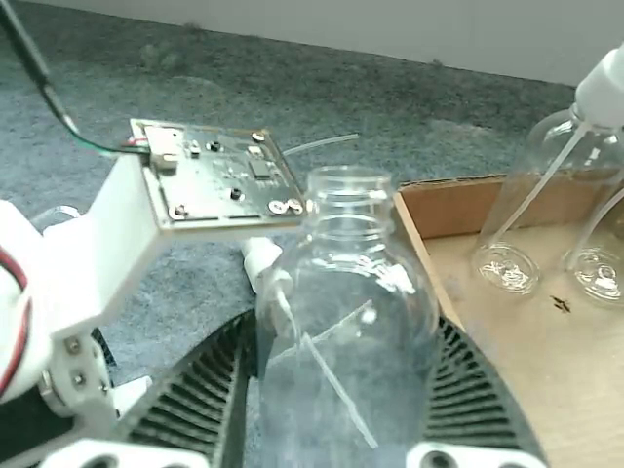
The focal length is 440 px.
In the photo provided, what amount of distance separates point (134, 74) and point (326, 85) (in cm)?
16.7

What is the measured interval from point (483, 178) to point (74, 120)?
0.294 meters

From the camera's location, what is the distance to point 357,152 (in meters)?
0.322

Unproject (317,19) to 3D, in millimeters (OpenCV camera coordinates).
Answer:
(-6, -204, 417)

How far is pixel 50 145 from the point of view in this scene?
31.1 centimetres

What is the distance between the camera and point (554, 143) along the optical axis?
0.185 m

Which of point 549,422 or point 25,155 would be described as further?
point 25,155

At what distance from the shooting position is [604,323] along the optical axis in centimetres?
22.8

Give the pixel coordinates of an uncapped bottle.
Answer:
(346,283)

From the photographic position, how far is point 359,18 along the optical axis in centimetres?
40.7

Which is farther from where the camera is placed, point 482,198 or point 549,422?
point 482,198

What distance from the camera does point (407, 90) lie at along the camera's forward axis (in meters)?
0.384

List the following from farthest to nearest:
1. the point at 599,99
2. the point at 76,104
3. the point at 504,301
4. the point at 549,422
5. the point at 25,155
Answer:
the point at 76,104 → the point at 25,155 → the point at 504,301 → the point at 549,422 → the point at 599,99

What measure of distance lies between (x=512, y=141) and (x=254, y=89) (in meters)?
0.213

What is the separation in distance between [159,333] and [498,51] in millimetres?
367

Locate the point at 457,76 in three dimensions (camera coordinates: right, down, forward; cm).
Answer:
(12.2, -14.4, 40.2)

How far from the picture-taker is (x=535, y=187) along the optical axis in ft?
0.633

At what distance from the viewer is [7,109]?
33.9cm
